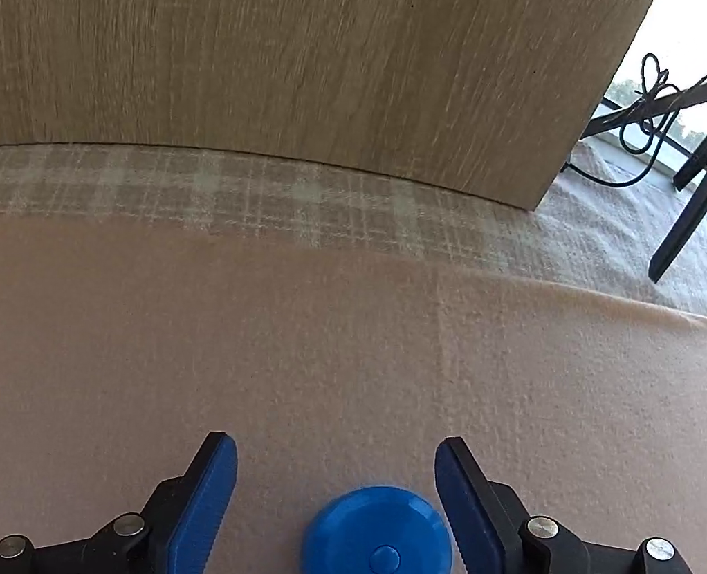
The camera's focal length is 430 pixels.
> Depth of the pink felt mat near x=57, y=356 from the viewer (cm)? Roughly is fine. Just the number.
12
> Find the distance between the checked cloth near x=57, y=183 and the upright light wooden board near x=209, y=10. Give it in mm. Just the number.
104
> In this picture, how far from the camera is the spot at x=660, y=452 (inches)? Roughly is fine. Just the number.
7
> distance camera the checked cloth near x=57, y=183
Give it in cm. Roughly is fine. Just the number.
16
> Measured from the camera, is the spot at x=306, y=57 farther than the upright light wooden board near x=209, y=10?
Yes
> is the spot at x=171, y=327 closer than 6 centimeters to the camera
No
